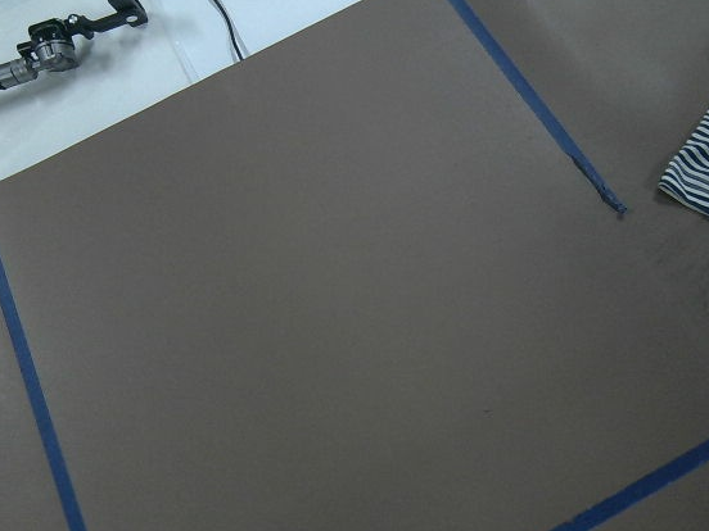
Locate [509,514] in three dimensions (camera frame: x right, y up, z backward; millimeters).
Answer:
(91, -148, -350)

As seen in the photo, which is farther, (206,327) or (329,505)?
(206,327)

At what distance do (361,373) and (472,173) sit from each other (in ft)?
0.530

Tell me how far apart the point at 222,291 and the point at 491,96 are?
9.51 inches

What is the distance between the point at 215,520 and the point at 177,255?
181mm

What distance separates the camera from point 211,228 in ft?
1.419

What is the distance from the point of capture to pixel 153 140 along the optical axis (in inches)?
18.19

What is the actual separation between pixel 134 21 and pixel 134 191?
260 mm

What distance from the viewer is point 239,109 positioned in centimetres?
46.3

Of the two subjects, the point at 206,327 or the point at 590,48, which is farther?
the point at 590,48

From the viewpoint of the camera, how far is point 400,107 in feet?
1.474

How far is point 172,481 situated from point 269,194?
0.206m

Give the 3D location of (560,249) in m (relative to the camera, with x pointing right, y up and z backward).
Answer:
(0.138, 0.011, -0.401)

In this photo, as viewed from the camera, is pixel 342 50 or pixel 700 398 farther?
pixel 342 50

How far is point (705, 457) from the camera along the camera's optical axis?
1.147ft

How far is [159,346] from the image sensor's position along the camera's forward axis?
1.333 ft

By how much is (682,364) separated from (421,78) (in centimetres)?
26.8

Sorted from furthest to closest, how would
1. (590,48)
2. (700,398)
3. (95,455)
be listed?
(590,48), (95,455), (700,398)

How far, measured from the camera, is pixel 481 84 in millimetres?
449

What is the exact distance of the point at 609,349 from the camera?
0.376 metres

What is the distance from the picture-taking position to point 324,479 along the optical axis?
0.368 meters

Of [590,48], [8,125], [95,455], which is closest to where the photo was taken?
[95,455]

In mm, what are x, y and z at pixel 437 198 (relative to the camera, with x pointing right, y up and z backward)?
(58, 47, -422)
